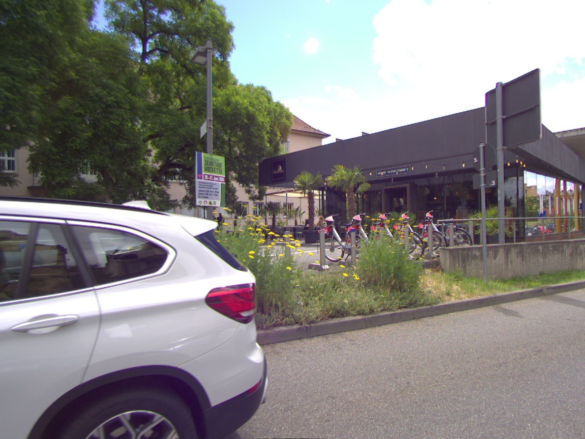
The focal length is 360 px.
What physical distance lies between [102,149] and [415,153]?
10.9 metres

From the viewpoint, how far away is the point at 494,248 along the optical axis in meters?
9.23

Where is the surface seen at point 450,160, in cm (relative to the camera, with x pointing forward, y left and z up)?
(1594, -703, 250)

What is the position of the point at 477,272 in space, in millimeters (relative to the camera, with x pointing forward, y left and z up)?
(8832, -4557, -1253)

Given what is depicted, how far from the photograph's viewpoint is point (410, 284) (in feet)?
21.0

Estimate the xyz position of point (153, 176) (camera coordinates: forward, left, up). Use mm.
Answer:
(18427, 7122, 2120)

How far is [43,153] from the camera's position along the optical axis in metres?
10.8

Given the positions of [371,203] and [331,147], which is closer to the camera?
[331,147]

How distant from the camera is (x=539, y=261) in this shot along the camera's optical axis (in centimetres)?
1025

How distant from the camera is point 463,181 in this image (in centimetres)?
1918

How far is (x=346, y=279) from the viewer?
6612 mm

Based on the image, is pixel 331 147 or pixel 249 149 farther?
pixel 249 149

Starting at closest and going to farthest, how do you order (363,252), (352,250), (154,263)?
1. (154,263)
2. (363,252)
3. (352,250)

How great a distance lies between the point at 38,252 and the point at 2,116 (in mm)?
9876

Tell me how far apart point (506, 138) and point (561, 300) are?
4.99 m

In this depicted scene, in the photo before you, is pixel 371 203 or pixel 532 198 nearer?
pixel 532 198

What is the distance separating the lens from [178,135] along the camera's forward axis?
15.6 m

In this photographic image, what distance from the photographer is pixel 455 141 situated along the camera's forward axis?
488 inches

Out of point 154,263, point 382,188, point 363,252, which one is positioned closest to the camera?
point 154,263

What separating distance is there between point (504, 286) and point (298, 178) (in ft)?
33.7

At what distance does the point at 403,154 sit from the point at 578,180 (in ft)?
55.7

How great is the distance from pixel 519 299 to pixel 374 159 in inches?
343

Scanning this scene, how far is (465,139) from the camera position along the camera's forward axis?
12.2 meters
